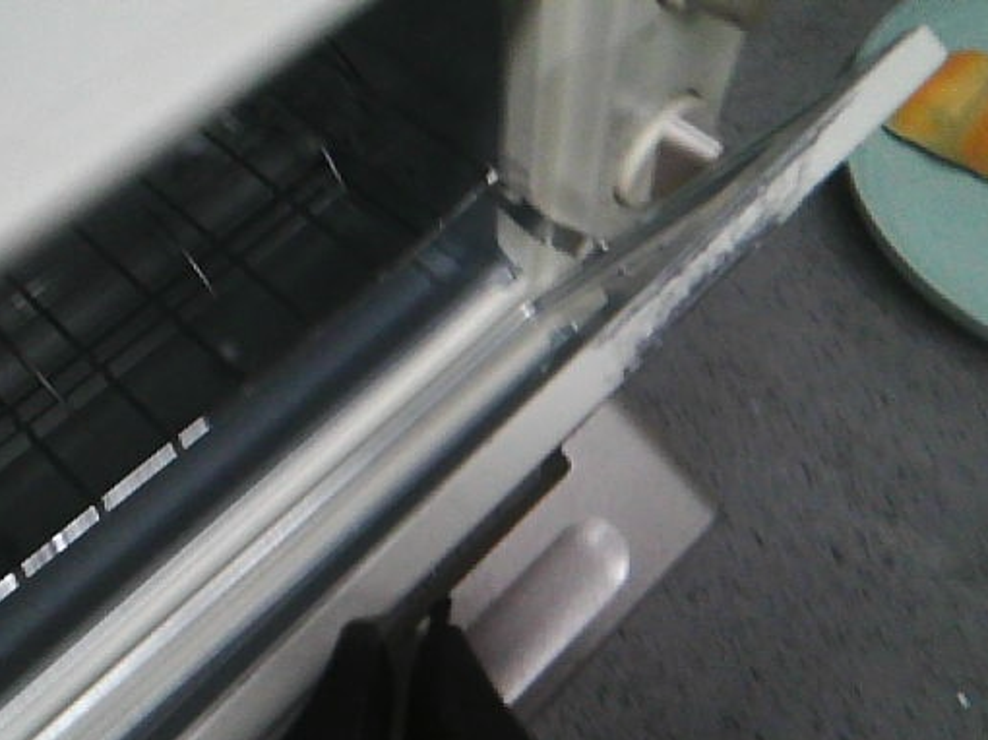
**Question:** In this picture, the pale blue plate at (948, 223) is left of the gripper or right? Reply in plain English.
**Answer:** Right!

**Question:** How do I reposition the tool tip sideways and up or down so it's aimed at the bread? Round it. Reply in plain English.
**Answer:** 20cm to the right and 5cm up, then it's aligned.

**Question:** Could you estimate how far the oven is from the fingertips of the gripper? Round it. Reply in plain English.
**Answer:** Around 20cm to the oven.

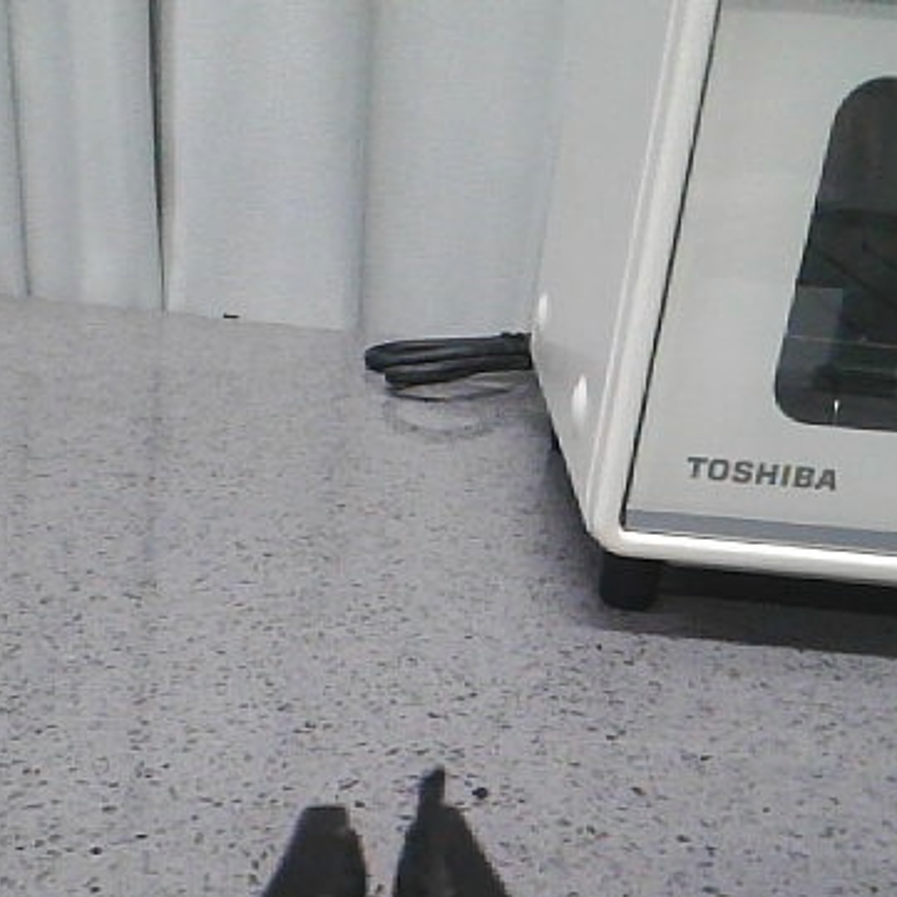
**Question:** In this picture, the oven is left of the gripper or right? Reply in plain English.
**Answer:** Right!

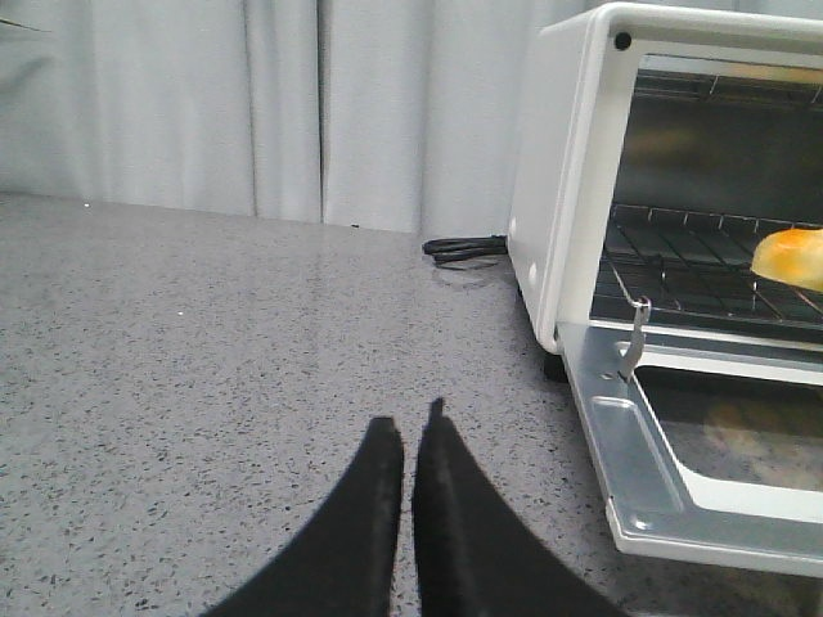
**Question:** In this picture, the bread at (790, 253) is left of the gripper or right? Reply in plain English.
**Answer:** Right!

